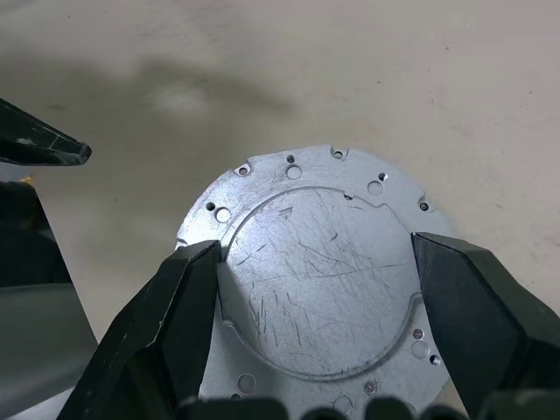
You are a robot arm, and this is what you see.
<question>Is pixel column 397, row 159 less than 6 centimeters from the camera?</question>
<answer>no</answer>
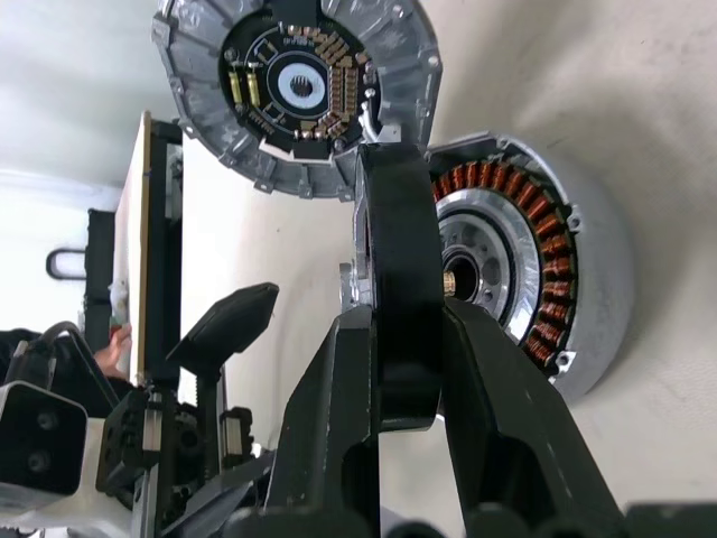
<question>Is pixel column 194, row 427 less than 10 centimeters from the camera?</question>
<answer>no</answer>
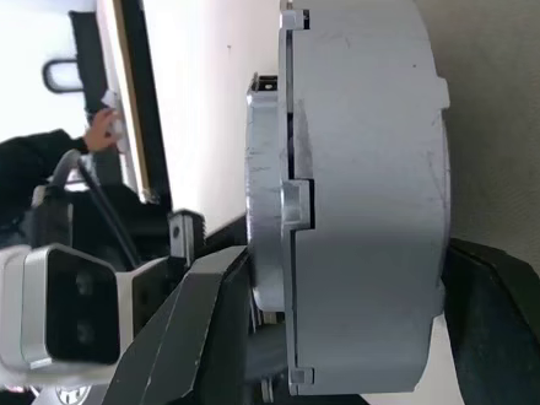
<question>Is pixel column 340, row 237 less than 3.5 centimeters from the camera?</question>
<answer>no</answer>
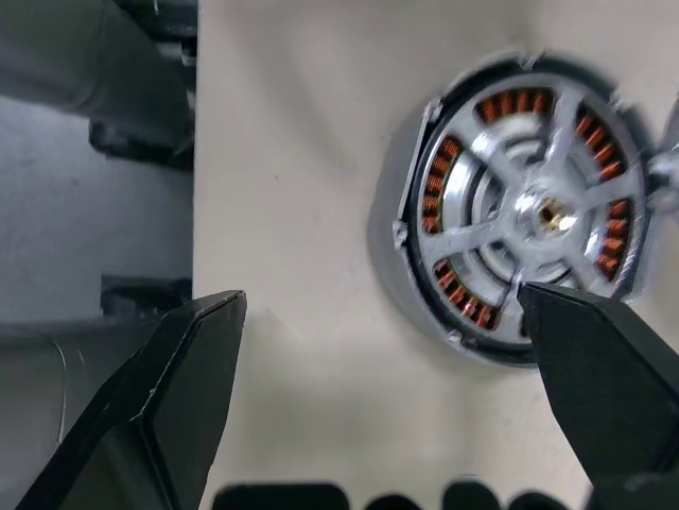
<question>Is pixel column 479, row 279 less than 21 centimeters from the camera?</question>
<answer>yes</answer>
